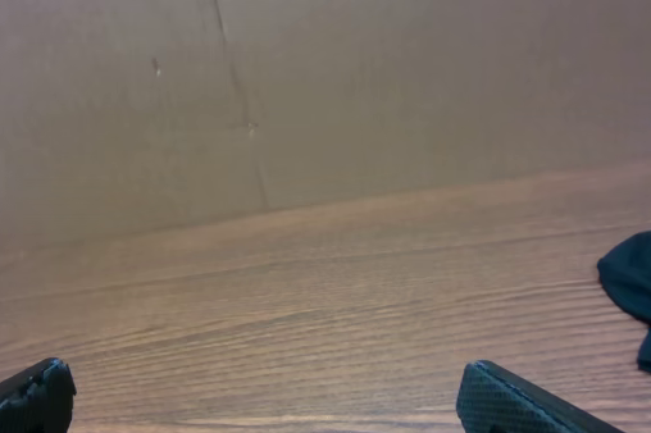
[request] Estimate the camera's range to the black garment at column 637, row 268. Reply in plain English.
[reply] Looks like 0.346 m.
[request] What direction, left or right, puts the gripper in line with the black garment at column 637, row 268? Reply in plain English.
[reply] Should be right.
